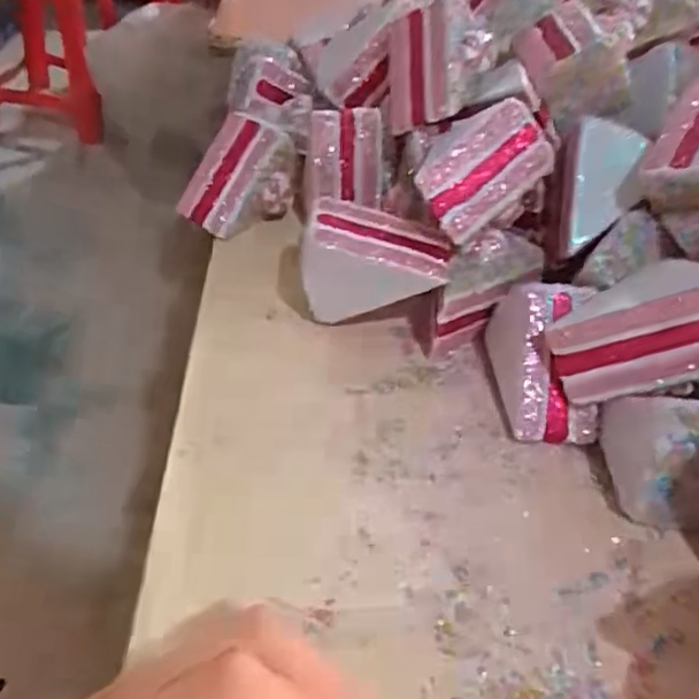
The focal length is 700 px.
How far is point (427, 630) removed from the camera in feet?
0.984

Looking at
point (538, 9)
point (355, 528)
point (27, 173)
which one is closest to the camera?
point (355, 528)

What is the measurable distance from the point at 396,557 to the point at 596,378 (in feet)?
0.463

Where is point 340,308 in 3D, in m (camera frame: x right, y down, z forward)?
(-0.006, -0.026, 0.449)

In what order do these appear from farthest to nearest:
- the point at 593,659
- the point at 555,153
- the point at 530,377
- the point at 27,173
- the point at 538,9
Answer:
the point at 27,173 > the point at 538,9 > the point at 555,153 > the point at 530,377 > the point at 593,659

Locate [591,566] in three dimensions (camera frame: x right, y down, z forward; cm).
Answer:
(11.5, 10.3, 33.1)

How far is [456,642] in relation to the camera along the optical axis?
0.297 metres

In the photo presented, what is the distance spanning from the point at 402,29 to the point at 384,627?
0.386 metres

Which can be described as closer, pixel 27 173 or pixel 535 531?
pixel 535 531

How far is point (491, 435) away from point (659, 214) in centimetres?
15.8

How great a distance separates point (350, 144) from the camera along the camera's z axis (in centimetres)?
48.5

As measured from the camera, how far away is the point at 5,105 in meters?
2.326

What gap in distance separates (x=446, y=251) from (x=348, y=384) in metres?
0.099

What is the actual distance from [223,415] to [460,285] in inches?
5.94

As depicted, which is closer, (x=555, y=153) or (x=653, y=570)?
(x=653, y=570)

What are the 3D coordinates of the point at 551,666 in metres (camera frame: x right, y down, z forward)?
(0.085, 0.134, 0.295)

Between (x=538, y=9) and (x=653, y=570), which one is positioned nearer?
(x=653, y=570)

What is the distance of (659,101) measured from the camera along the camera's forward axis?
0.494 metres

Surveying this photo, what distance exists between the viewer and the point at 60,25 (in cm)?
228.5

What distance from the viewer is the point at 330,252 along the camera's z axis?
0.402 meters

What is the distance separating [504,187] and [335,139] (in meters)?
0.137

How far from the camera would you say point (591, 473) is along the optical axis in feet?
1.236

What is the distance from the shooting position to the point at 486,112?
425 mm
